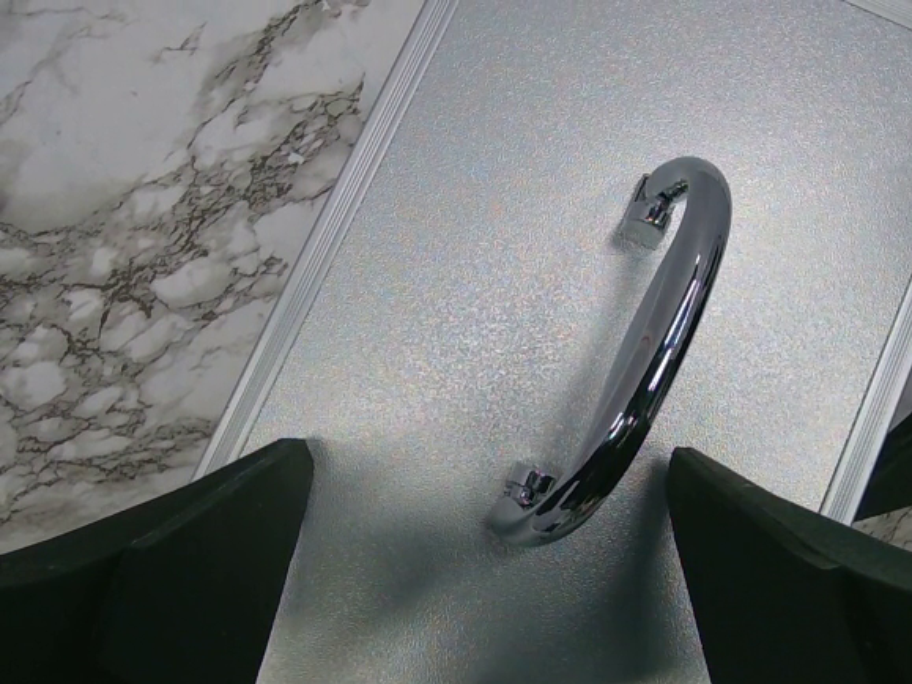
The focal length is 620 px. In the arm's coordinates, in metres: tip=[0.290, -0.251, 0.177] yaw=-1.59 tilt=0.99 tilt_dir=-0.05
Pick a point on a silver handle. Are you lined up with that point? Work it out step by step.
Silver handle: pixel (537, 511)
Where the gripper would land if it went straight down: (481, 463)
Error right in the image ≈ 0.011 m
Error up in the image ≈ -0.009 m
Image right, in the arm's axes = (cos(yaw), sin(yaw)) = (cos(-1.59), sin(-1.59)) = (-0.019, -1.000)
Image up, in the arm's axes = (-sin(yaw), cos(yaw)) = (1.000, -0.019)
Move = error right · image right + error up · image up = 0.011 · (-0.019, -1.000) + (-0.009) · (1.000, -0.019) = (-0.009, -0.011) m
Goal = tip + move = (0.290, -0.251) + (-0.009, -0.011) = (0.281, -0.262) m
Distance to move = √((-0.009)² + (-0.011)²) = 0.014 m
Lined up (within 0.02 m)? 0.014 < 0.02, so yes
